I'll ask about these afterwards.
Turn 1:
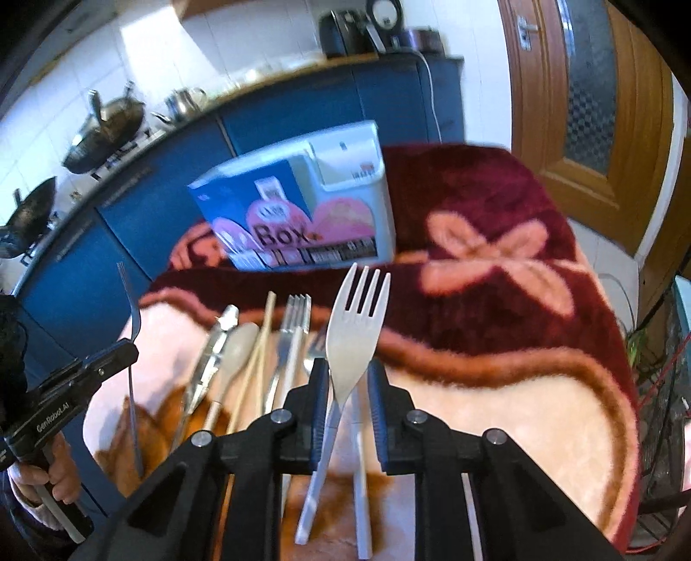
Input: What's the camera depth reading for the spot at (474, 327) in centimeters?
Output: 17.5
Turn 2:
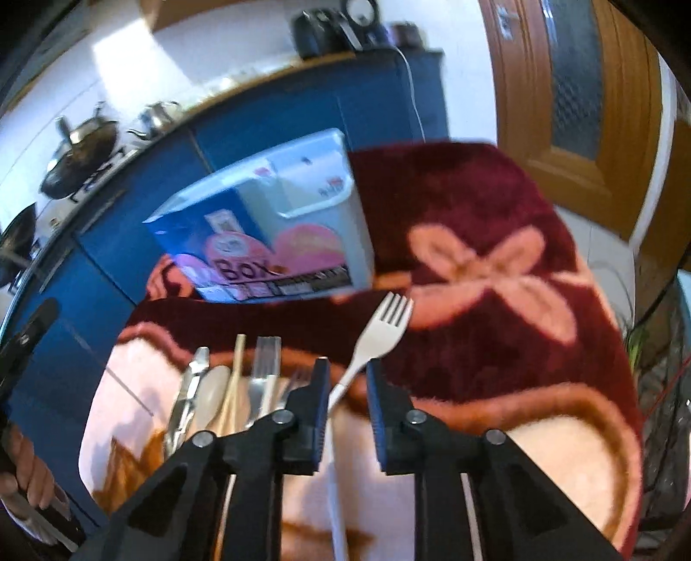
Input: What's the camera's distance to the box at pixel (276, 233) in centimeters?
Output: 17.7
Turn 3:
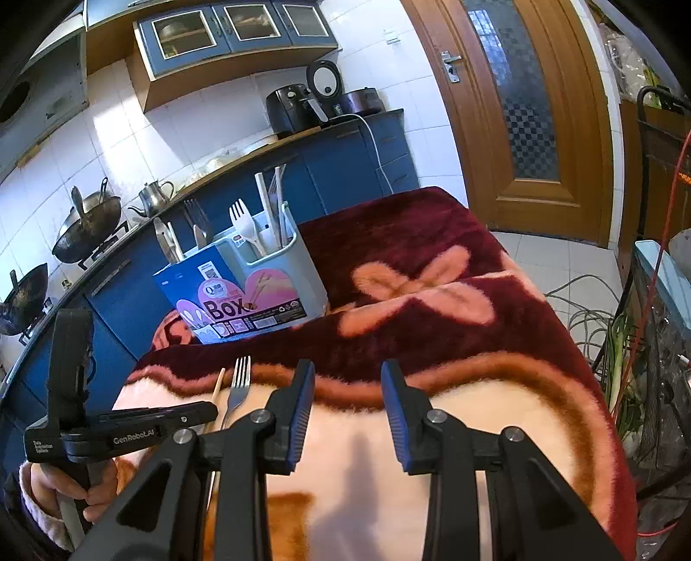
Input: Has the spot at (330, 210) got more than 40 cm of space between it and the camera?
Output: Yes
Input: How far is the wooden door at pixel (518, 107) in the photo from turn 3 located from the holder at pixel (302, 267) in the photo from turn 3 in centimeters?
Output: 131.2
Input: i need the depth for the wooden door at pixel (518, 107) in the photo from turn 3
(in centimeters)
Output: 78.7
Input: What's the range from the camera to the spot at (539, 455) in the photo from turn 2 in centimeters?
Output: 10.2
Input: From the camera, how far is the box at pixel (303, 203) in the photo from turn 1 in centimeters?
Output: 20.2
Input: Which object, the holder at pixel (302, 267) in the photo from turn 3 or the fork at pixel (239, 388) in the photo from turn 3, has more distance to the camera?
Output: holder
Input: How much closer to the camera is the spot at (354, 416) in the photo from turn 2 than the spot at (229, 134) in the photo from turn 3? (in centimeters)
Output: 90.7
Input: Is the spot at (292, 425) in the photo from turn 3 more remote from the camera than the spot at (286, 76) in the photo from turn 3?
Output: No
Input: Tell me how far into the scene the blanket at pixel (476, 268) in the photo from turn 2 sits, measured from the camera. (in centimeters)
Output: 21.9
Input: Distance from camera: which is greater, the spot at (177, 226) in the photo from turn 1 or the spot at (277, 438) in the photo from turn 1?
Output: spot at (177, 226) in the photo from turn 1
